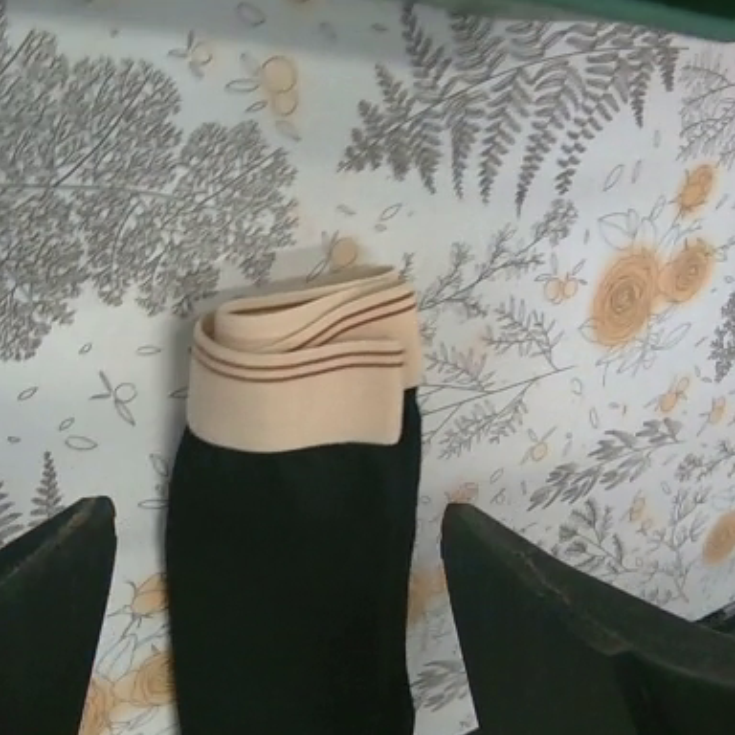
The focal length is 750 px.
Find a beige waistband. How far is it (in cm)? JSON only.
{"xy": [312, 364], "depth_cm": 22.9}
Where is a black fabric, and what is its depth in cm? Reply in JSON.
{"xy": [288, 544], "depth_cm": 27.7}
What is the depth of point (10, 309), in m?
0.21
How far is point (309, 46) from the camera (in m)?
0.22
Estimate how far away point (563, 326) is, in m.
0.32
